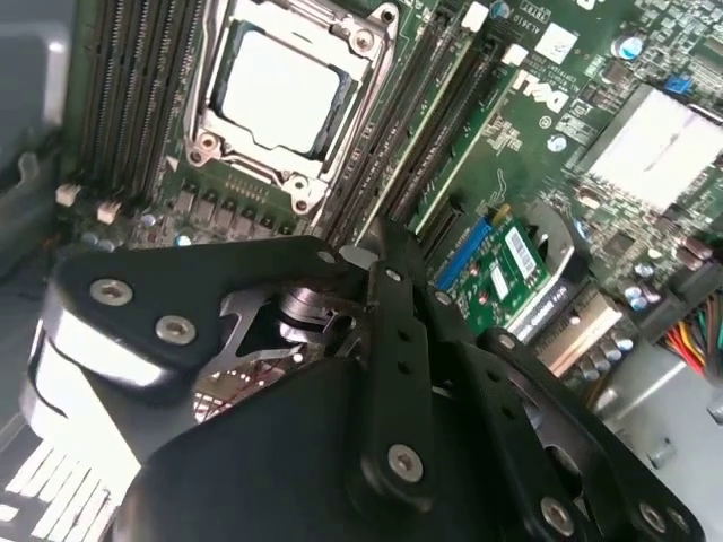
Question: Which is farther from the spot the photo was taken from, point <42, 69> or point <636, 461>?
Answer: point <42, 69>

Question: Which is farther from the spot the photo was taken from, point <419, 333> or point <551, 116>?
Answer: point <551, 116>

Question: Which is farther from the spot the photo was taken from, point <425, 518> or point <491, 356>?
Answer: point <491, 356>

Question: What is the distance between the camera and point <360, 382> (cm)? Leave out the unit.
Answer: 8.3

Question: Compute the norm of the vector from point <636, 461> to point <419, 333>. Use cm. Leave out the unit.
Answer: 5.4

